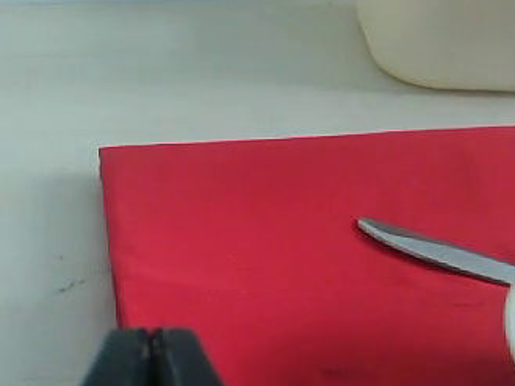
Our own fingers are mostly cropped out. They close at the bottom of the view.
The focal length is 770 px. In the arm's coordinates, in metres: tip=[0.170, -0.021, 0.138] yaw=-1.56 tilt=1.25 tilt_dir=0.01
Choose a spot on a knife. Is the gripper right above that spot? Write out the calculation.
Knife: at (439, 253)
Going straight down, the gripper lands: below the image
Error right in the image ≈ 0.136 m
Error up in the image ≈ 0.190 m
Image right, in the arm's axes = (cos(yaw), sin(yaw)) = (cos(-1.56), sin(-1.56)) = (0.011, -1.000)
Image up, in the arm's axes = (-sin(yaw), cos(yaw)) = (1.000, 0.011)
Move = error right * image right + error up * image up = 0.136 * (0.011, -1.000) + 0.190 * (1.000, 0.011) = (0.191, -0.134) m
Goal = tip + move = (0.170, -0.021) + (0.191, -0.134) = (0.361, -0.155) m
Length of the move = sqrt(0.191^2 + (-0.134)^2) = 0.233 m
Lined up (within 0.02 m)? 0.233 >= 0.02, so no
